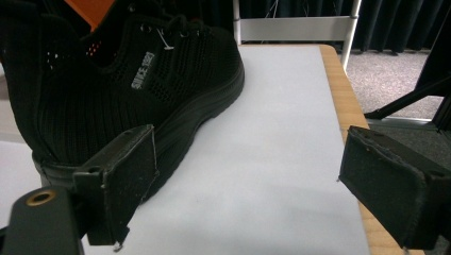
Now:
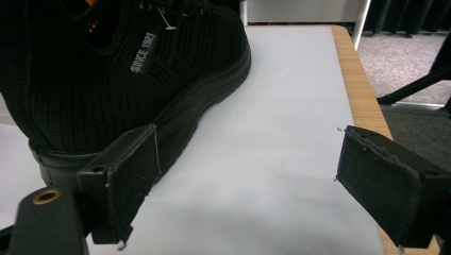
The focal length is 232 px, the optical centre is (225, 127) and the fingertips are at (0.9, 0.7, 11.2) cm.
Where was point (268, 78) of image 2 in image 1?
[261, 94]
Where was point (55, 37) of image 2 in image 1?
[64, 57]
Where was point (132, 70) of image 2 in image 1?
[133, 87]
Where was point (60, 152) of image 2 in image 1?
[63, 164]
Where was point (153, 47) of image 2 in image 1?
[153, 65]
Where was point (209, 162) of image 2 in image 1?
[205, 173]
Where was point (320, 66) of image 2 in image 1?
[310, 83]
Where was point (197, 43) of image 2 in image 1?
[193, 61]
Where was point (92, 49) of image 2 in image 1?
[96, 67]
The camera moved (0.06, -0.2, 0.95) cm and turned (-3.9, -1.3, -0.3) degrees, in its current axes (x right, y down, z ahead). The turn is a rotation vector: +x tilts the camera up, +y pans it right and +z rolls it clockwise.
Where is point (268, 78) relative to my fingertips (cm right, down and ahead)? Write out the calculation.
In image 1: (261, 94)
Lens distortion: small
With the camera's turn undone = (261, 94) rotated by (3.9, 1.3, 0.3) degrees = (267, 78)
Shift in x = 267 - 268 = -1 px, too small to triangulate
Estimated depth ≈ 25.9 cm
Right of the camera = (x - centre x) * depth / focal length = (268 - 225) * 25.9 / 232 = 4.8 cm
Down from the camera = (y - centre y) * depth / focal length = (78 - 127) * 25.9 / 232 = -5.5 cm
Offset = (right, down, depth) - fingertips = (4.8, -5.5, 25.9) - (0.9, 0.7, 11.2) = (3.9, -6.2, 14.7) cm
Is that point where the fingertips would close? no
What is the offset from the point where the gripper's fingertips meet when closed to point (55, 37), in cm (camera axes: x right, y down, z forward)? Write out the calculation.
In image 1: (64, 57)
Lens distortion: small
With the camera's turn undone = (64, 57) rotated by (3.9, 1.3, 0.3) degrees = (68, 40)
Shift in x = 68 - 55 = 13 px
Pixels from centre = 68 - 225 = -157 px
Depth = (focal length * move right - pixels from centre * move ahead) / shift = (232 * 0.06 - (-157) * 0.95) / 13 = (13.92 - (-149.15)) / 13 = 163.07 / 13 = 12.5 cm
Right of the camera = (x - centre x) * depth / focal length = (55 - 225) * 12.5 / 232 = -9.2 cm
Down from the camera = (y - centre y) * depth / focal length = (37 - 127) * 12.5 / 232 = -4.8 cm
Offset = (right, down, depth) - fingertips = (-9.2, -4.8, 12.5) - (0.9, 0.7, 11.2) = (-10.1, -5.5, 1.3) cm
Is that point where the fingertips would close? no
